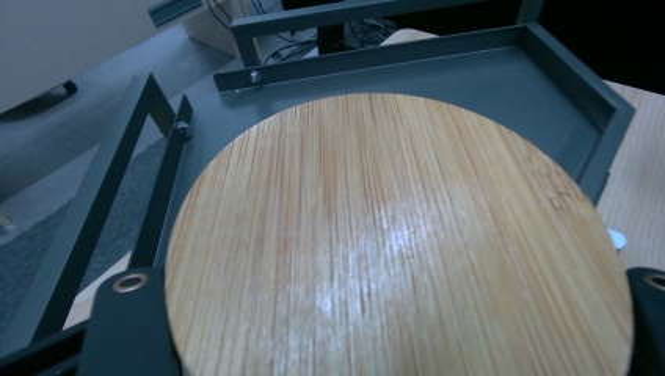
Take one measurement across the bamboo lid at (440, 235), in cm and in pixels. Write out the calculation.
Actual size ≈ 8.8 cm
Endpoints: (171, 235), (607, 235)
Apparent size = 607 - 171 = 436 px
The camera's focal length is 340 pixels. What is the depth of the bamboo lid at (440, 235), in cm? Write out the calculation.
Distance = focal length * actual size / apparent size = 340 * 8.8 / 436 = 6.9 cm
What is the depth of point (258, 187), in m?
0.078
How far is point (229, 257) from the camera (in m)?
0.068
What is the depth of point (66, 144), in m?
1.481
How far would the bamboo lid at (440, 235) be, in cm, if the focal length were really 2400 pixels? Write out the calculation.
Distance = focal length * actual size / apparent size = 2400 * 8.8 / 436 = 48.4 cm
